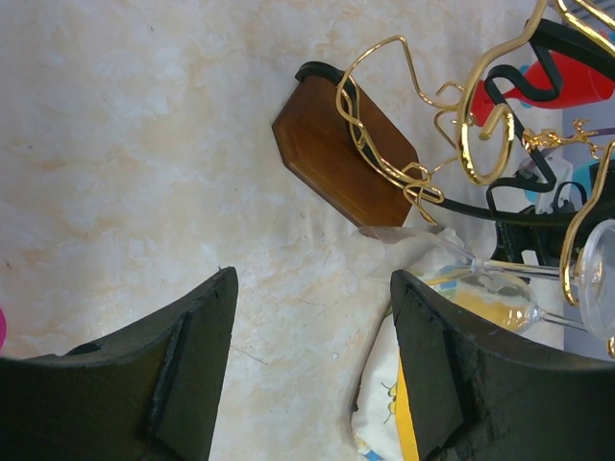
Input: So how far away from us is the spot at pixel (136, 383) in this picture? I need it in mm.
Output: It's 67 mm away.
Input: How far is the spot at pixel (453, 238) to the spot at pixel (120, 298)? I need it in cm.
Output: About 40.1 cm.
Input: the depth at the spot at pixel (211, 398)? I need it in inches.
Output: Maybe 4.5 in.
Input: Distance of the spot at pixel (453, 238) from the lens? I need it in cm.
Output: The depth is 50.3 cm.
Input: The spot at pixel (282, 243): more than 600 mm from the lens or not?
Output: No
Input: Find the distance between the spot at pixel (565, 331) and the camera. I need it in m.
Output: Maybe 0.823 m.
